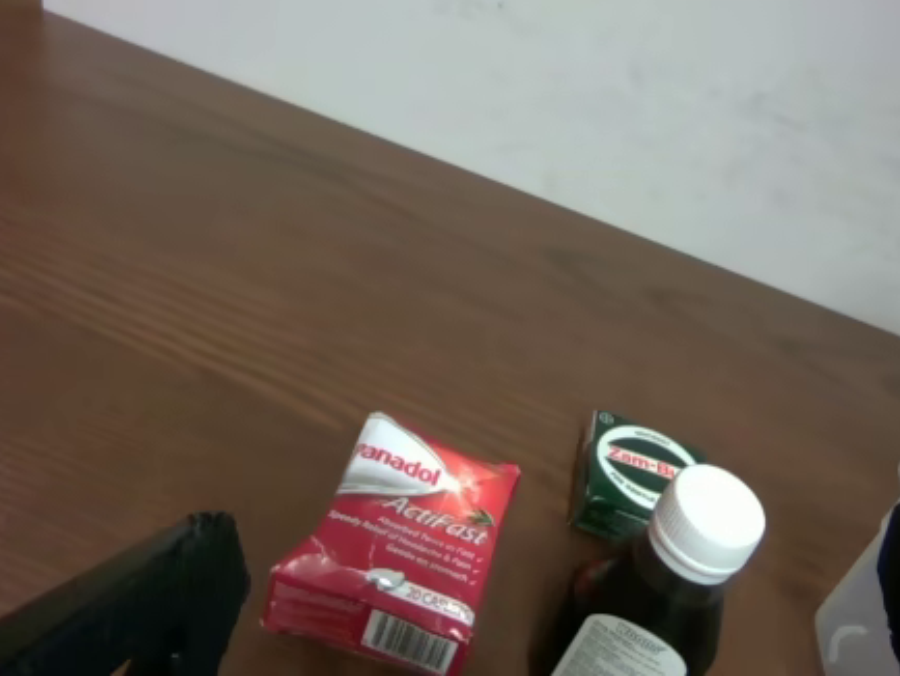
[request] What would it take, sideways and vertically, for the arm to point at the bottle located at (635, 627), in cm?
[reply] right by 2.8 centimetres; down by 10.8 centimetres
[request] In which direction and by how much should the end effector translate sideways to align with the green box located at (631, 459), in cm?
[reply] right by 4.2 centimetres
[request] How far ahead of your fingertips is the bottle, counting only the way the gripper faces, in cm?
[reply] 7.1 centimetres
[request] What forward advance puts the fingertips level with the green box, in cm?
[reply] 19.5 centimetres
